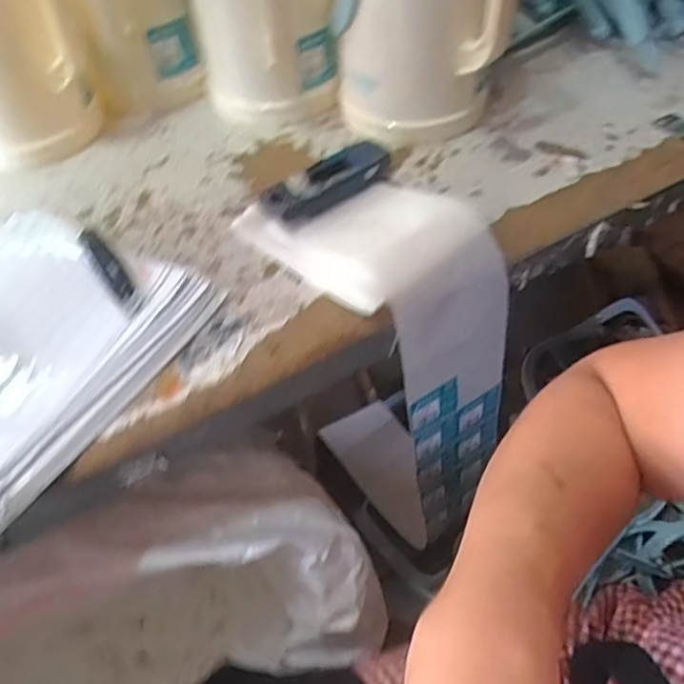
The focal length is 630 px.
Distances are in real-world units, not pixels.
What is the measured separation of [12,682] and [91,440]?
0.380 meters

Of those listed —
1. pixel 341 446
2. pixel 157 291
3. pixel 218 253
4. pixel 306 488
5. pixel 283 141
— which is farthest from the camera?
pixel 341 446

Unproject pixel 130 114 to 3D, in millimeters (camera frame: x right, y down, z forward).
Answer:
(-240, -259, 713)

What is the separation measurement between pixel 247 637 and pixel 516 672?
21.19 inches

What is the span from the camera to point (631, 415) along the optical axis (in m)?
0.318

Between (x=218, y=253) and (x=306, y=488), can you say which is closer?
(x=218, y=253)

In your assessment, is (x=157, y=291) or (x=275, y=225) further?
(x=275, y=225)

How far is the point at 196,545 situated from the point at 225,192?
324mm

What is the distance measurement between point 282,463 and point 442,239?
0.269m

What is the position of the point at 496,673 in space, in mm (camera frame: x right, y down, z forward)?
(50, 107, 202)

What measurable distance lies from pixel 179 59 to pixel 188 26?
0.043 meters

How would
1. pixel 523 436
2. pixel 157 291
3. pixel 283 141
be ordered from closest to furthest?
1. pixel 523 436
2. pixel 157 291
3. pixel 283 141

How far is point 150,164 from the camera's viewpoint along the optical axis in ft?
2.147

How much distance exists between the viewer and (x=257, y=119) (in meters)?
0.674

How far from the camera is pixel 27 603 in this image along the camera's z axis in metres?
0.515

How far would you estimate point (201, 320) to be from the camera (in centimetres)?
48.4

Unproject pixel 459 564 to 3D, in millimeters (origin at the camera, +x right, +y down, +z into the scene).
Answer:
(47, 89, 250)

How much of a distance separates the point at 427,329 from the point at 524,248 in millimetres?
130

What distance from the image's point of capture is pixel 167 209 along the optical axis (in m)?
0.597

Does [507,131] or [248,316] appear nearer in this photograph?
[248,316]

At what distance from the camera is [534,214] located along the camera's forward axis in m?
0.563

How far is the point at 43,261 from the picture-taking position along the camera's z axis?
1.705 feet

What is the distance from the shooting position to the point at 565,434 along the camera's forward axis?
311mm
